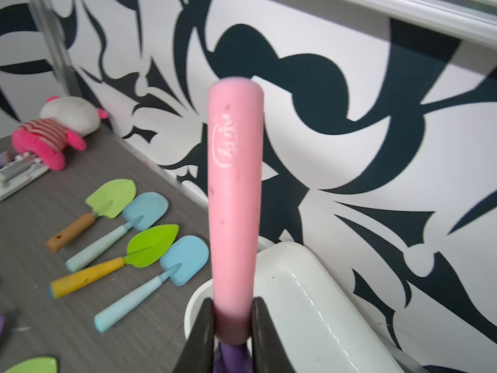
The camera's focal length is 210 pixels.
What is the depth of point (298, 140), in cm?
31.1
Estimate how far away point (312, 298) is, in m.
0.37
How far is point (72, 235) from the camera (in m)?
0.37
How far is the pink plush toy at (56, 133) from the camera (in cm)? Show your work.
Physical size ≈ 16.8 cm
Edges: (35, 153), (89, 102)
Size in the image = √((89 - 35)² + (153 - 102)²) = 74 px
Distance = focal length · physical size / size in the image = 210 · 16.8 / 74 = 47.7 cm
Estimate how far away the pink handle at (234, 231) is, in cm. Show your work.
Physical size ≈ 9.2 cm
Edges: (233, 344), (236, 77)
Size in the image = √((236 - 233)² + (344 - 77)²) = 267 px
Distance = focal length · physical size / size in the image = 210 · 9.2 / 267 = 7.2 cm
